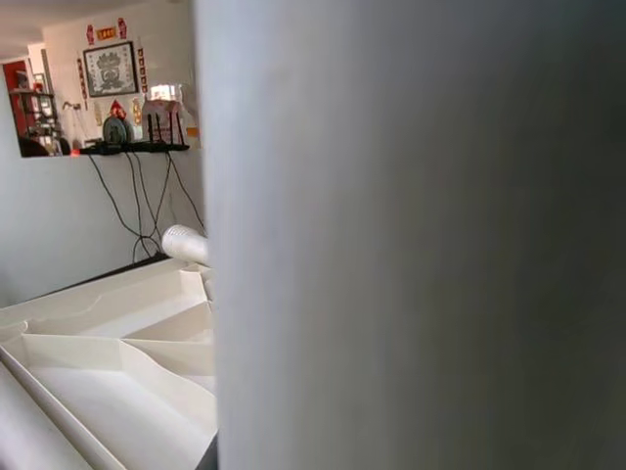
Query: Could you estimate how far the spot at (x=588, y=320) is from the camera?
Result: 6.8 cm
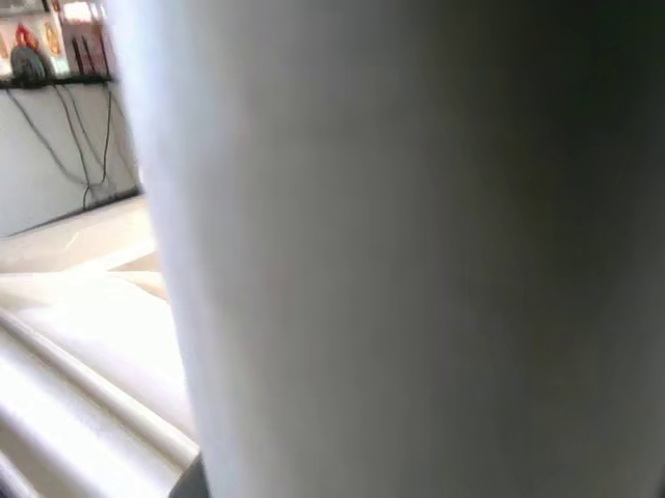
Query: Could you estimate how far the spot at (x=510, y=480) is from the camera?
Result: 9.0 cm
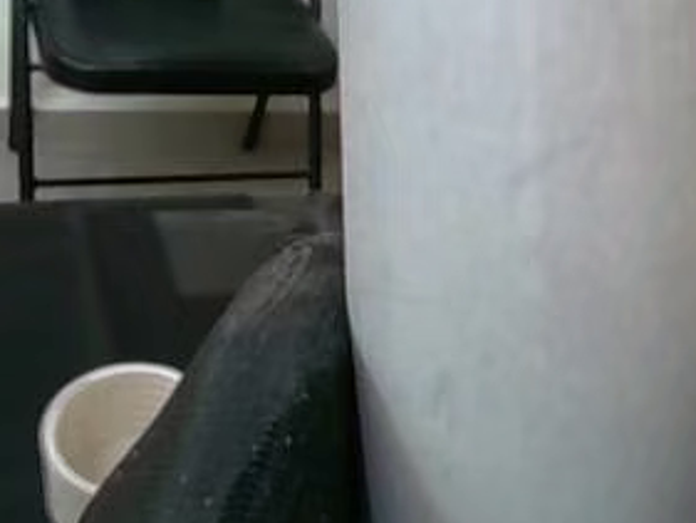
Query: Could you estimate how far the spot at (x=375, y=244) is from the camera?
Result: 7.3 cm
